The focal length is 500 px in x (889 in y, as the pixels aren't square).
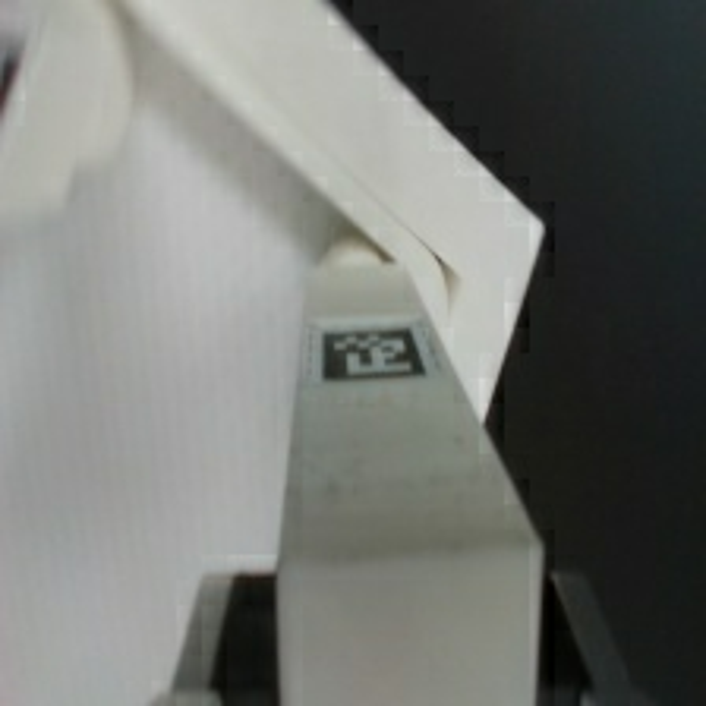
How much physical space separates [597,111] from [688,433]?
0.293ft

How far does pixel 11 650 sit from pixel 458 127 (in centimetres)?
20.9

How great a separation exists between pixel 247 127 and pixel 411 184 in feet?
0.20

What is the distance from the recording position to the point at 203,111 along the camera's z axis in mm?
177

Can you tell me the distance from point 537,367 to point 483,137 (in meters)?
0.06

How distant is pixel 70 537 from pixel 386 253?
136mm

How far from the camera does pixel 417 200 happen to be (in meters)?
0.16

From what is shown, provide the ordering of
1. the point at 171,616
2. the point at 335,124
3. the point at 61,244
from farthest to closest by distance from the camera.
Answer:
1. the point at 171,616
2. the point at 61,244
3. the point at 335,124

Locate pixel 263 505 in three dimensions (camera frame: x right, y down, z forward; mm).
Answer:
(-38, 35, 197)

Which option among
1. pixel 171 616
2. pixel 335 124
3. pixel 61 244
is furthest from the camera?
pixel 171 616

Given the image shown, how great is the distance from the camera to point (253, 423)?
0.19 m

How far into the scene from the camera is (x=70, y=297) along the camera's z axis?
0.18 metres

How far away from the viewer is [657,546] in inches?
8.58

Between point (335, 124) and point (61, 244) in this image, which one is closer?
point (335, 124)

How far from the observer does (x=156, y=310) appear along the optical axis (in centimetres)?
18.4

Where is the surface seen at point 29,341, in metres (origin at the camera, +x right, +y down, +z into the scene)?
(-0.119, -0.001, 0.182)

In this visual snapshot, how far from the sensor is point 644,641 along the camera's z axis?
22.4 cm

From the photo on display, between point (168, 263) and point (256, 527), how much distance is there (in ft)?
0.22

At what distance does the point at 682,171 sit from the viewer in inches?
7.74

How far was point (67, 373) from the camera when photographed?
18.4cm

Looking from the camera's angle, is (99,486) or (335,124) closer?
(335,124)

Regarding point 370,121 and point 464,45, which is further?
point 464,45

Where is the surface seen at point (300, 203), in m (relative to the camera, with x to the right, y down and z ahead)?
(-0.021, -0.030, 0.183)
